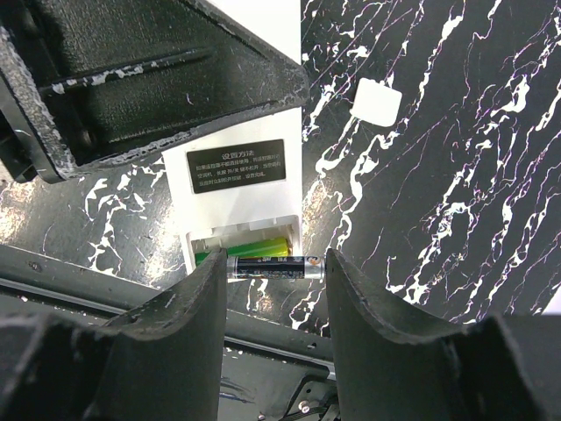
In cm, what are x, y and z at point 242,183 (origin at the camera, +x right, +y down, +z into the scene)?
(-1.6, -1.2, 13.5)

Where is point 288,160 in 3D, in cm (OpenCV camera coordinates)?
(0.2, -2.1, 13.6)

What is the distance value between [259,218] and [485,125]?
353 millimetres

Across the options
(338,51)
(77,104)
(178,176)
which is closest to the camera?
(77,104)

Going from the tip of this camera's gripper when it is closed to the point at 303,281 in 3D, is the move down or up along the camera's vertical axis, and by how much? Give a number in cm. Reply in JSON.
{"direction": "down", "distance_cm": 5.5}

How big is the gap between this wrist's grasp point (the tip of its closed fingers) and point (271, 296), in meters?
0.235

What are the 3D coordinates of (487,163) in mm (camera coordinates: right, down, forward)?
(241, -60, 402)

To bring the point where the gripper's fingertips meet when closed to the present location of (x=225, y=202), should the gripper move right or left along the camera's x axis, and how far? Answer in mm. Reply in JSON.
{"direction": "left", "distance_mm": 21}

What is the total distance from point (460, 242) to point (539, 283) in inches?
7.09

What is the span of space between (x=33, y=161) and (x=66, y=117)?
15mm

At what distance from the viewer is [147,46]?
98mm

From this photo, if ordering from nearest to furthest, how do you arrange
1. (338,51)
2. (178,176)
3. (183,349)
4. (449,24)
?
(183,349), (178,176), (338,51), (449,24)

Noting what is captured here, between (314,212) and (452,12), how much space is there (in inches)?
9.41

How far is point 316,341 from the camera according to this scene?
41.4 centimetres

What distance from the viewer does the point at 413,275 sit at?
422 millimetres

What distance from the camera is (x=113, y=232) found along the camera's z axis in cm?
30.6

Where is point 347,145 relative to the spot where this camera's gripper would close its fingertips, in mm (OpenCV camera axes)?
(65, -88, 195)

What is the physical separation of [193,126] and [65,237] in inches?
9.87

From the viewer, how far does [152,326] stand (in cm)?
7.0

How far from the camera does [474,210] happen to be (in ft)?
1.371

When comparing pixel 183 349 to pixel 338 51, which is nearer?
pixel 183 349

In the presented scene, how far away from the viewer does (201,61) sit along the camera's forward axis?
0.105 m

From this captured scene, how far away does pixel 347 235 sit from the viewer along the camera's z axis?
37.7 centimetres

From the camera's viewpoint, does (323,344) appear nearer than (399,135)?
No

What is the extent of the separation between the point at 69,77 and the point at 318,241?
11.84 inches

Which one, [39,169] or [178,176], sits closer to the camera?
[39,169]

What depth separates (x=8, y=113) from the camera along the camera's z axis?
0.084 metres
